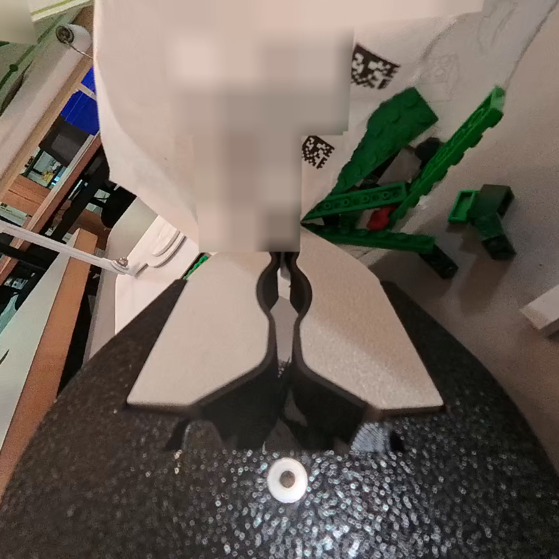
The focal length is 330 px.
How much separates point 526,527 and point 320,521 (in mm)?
30

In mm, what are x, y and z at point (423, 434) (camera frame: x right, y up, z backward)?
(26, -27, -62)

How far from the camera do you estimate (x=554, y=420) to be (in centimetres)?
9.9

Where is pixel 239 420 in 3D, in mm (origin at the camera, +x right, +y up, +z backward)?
(-8, -29, -74)

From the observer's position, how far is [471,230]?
137 mm

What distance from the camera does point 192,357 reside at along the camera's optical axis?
7.5cm

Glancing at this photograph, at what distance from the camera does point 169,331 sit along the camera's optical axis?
0.266 ft

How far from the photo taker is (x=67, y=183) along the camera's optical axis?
1.519 m

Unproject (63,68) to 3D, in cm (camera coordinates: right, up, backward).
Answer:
(-16.3, 16.2, -23.8)

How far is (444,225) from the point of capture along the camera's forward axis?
5.75 inches

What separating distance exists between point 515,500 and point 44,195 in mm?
2961

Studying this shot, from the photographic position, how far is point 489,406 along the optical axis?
6.6 centimetres

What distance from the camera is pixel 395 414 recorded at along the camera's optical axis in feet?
0.214

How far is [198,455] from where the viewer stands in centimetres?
5.6
